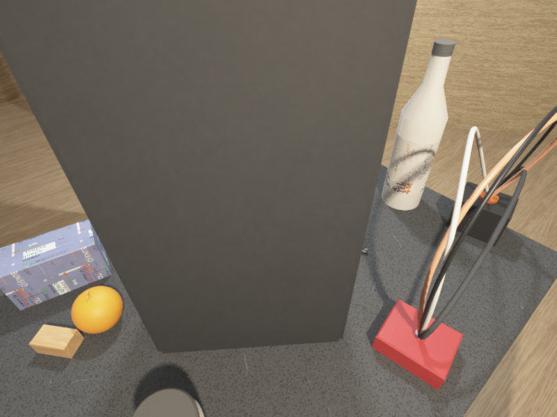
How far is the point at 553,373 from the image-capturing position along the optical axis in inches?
50.41

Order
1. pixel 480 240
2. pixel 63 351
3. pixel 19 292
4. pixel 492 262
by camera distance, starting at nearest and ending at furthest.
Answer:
pixel 63 351
pixel 19 292
pixel 492 262
pixel 480 240

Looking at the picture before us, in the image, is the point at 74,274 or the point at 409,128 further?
the point at 409,128

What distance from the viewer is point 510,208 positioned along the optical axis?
450 millimetres

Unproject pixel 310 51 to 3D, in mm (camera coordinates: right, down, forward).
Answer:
(20, -100, 211)

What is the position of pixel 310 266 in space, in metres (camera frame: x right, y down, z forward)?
(0.034, 0.061, 0.350)

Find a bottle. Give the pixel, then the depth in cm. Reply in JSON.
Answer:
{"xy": [418, 133], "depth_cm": 55.9}

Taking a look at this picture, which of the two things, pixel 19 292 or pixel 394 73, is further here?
pixel 19 292

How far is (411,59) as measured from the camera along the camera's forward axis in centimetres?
255.9

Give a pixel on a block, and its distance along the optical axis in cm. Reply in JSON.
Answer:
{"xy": [57, 341], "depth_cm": 43.8}

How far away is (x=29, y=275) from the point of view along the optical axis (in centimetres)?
47.9

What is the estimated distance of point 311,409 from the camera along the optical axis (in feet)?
1.301

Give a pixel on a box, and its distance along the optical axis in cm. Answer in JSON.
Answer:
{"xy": [52, 264], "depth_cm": 48.7}

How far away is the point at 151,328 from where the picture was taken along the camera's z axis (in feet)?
1.339

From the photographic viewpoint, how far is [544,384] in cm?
125.0

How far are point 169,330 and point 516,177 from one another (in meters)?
0.567

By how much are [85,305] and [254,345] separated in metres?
0.231

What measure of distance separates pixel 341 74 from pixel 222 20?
82mm

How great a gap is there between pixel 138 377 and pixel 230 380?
0.119 meters

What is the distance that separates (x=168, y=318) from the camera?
0.397m
